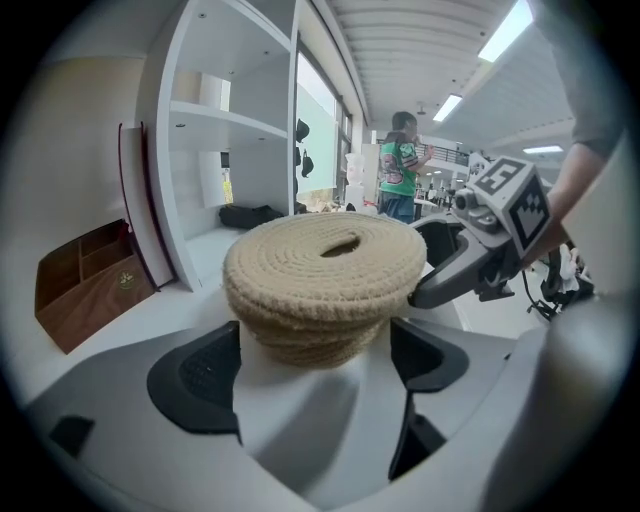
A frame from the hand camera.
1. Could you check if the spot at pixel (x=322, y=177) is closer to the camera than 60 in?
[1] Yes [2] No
2
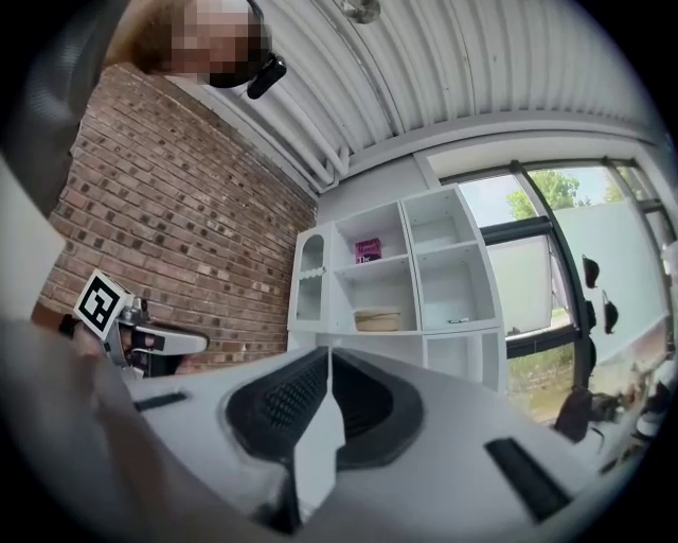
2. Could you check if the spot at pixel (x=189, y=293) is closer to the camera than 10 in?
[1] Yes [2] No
2
